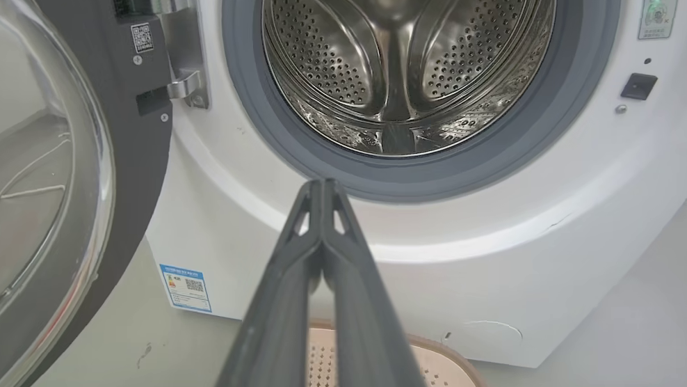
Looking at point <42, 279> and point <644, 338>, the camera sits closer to point <42, 279>.
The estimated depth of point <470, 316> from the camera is 505 mm.
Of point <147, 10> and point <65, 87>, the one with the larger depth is point <147, 10>.
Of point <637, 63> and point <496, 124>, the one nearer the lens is point <637, 63>.
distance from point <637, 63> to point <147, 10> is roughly 416 mm
